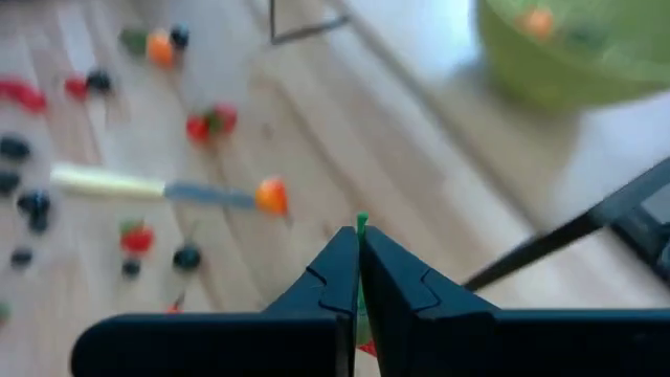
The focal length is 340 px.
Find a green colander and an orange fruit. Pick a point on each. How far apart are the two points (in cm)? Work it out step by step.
Green colander: pixel (599, 64), depth ≈ 17.4 cm
Orange fruit: pixel (159, 45), depth ≈ 42.6 cm
Gap in the image plane ≈ 37.4 cm
Depth gap = 42.6 - 17.4 = 25.2 cm
Straight-line distance = sqrt(gap in the image plane^2 + depth gap^2) = sqrt(37.4^2 + 25.2^2) = 45.1 cm
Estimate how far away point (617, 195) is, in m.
0.179
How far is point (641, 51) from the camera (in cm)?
23.9
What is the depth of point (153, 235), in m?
0.326
